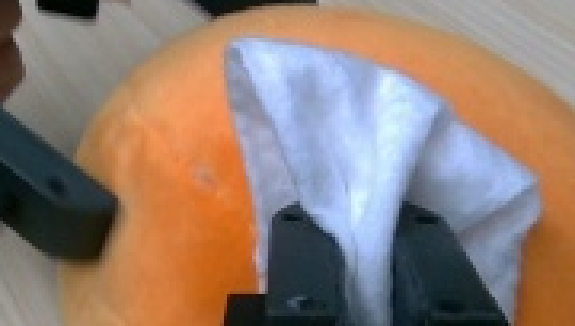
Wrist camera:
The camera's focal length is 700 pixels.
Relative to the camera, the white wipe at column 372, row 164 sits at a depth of 10 cm.
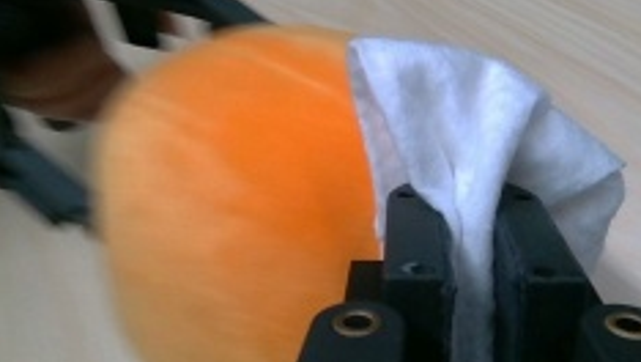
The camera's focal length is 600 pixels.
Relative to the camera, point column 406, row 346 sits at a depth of 7 cm.
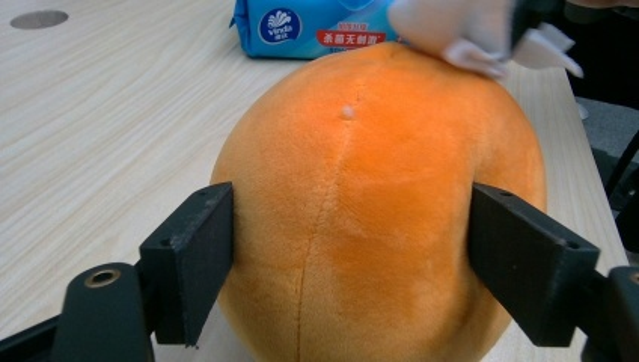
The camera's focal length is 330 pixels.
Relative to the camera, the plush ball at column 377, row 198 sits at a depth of 8 cm.
